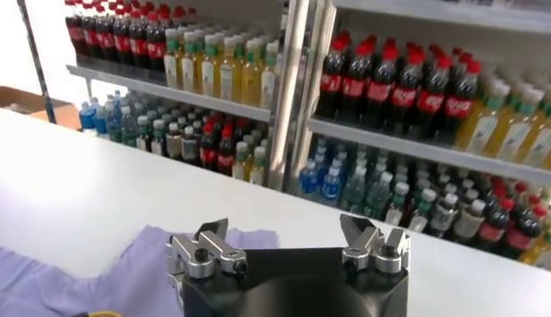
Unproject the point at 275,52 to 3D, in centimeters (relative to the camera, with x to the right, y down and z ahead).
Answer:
(-0.9, -32.5, 85.2)

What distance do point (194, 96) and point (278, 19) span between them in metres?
0.467

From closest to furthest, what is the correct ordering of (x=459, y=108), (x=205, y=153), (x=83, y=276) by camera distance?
(x=83, y=276), (x=459, y=108), (x=205, y=153)

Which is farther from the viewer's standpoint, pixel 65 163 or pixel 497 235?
pixel 497 235

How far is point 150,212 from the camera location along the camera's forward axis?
33.1 centimetres

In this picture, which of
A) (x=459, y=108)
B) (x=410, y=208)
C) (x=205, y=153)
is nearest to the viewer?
(x=459, y=108)

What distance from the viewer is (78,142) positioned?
1.473ft

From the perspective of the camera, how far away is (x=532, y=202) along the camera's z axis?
817 mm

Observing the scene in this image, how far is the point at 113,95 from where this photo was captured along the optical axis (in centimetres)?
128.5

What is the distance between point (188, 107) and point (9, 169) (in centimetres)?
92.1

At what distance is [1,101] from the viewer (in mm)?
2108

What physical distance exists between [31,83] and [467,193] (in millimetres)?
2816

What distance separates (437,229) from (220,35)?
0.917 metres

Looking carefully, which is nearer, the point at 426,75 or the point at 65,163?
the point at 65,163

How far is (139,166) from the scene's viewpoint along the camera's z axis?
0.410 m

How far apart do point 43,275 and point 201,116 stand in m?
0.996

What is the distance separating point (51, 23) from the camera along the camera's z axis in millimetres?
1840

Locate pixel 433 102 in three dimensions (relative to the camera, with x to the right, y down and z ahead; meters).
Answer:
(0.416, -0.158, 0.764)

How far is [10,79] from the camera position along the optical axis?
2.168 metres

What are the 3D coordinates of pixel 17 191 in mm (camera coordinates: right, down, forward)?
(-309, 35, 335)

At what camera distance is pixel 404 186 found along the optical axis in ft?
2.872

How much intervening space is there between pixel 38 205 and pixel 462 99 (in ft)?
2.905

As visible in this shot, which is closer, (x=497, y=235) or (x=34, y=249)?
(x=34, y=249)
